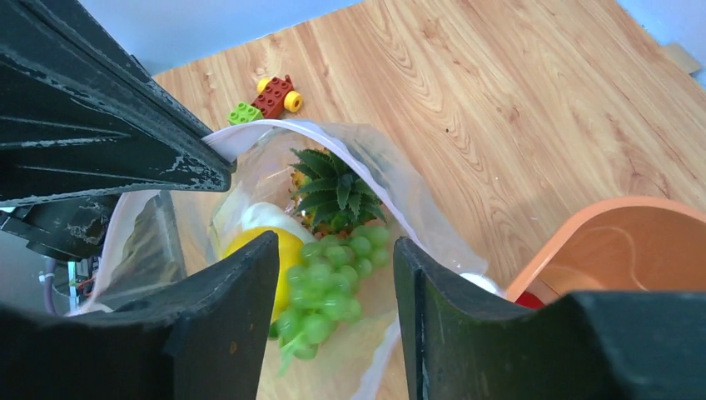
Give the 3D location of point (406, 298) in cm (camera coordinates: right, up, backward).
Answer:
(1.8, -3.1, -11.1)

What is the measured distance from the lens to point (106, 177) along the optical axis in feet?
0.413

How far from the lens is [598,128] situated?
0.456m

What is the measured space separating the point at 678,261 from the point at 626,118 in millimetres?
258

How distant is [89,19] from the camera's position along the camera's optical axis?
105 mm

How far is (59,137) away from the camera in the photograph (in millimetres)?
111

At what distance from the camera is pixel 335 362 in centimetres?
37.5

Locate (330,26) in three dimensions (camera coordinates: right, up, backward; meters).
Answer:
(-0.030, 0.270, -0.560)

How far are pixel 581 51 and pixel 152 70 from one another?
0.668m

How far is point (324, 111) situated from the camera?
1.640 ft

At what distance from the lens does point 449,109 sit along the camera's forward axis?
48.4 centimetres

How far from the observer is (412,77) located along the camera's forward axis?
1.673 ft

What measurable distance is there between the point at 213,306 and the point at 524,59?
55.6 cm

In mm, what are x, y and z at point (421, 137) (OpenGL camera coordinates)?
(95, 79, -471)

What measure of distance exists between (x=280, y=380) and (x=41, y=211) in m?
0.275

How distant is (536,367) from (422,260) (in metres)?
0.069

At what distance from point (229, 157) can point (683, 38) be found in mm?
649

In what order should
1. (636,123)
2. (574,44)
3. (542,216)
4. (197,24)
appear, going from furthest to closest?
(197,24), (574,44), (636,123), (542,216)

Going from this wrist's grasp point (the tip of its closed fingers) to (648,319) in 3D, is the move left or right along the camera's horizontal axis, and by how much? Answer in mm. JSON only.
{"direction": "right", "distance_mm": 34}

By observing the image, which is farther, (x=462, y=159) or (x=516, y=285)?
(x=462, y=159)

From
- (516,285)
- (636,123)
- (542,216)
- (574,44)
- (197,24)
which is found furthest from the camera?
(197,24)

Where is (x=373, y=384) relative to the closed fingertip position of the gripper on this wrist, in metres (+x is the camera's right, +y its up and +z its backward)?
(0.030, -0.172, -0.212)

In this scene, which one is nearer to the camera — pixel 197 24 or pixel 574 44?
pixel 574 44

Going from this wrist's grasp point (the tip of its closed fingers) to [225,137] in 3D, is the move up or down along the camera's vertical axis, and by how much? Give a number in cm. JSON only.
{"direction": "up", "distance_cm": 4.0}

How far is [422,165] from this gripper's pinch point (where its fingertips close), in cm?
32.9

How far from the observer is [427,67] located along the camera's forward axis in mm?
515
